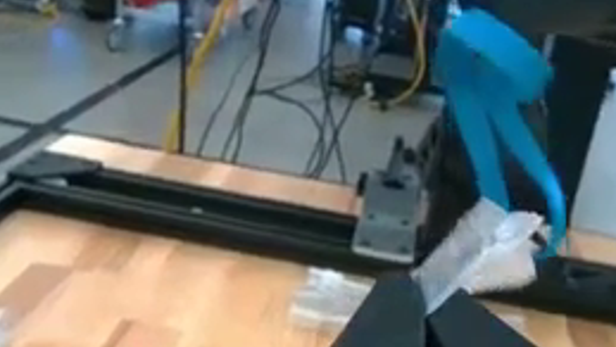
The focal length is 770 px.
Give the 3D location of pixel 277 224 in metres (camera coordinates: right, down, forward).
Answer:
(-0.026, 0.044, 0.668)

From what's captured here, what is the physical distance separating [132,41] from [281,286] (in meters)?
3.92

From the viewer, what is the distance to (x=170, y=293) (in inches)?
22.25

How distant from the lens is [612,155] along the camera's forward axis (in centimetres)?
339.3

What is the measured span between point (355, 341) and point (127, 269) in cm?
52.7

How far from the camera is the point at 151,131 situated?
3.12 metres

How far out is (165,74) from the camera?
3.92 m

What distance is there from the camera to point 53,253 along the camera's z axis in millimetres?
594

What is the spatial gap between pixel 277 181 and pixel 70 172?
0.650 ft

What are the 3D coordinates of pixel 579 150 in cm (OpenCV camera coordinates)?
(34.8, -2.9, 97.3)

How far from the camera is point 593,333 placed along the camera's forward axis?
1.937ft

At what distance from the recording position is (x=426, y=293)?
0.10 metres

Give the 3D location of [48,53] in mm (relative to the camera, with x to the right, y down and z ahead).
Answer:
(-1311, -609, 3973)

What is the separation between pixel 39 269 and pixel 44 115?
8.848 ft

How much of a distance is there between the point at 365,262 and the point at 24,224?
0.908 feet

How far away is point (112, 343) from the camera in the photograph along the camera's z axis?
50.0 cm

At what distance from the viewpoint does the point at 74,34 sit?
4425 millimetres
